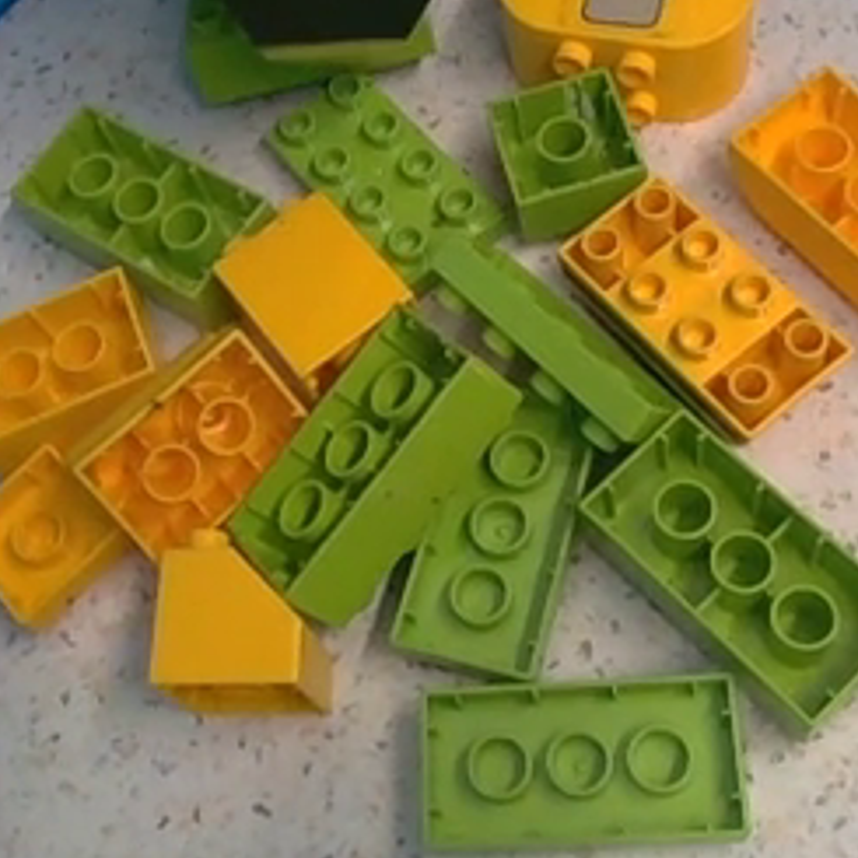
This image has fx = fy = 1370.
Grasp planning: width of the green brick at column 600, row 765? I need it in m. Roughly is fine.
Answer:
roughly 0.03 meters
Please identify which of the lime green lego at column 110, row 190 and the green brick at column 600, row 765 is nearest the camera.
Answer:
the green brick
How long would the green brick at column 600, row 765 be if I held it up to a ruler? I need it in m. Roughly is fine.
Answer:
roughly 0.06 meters
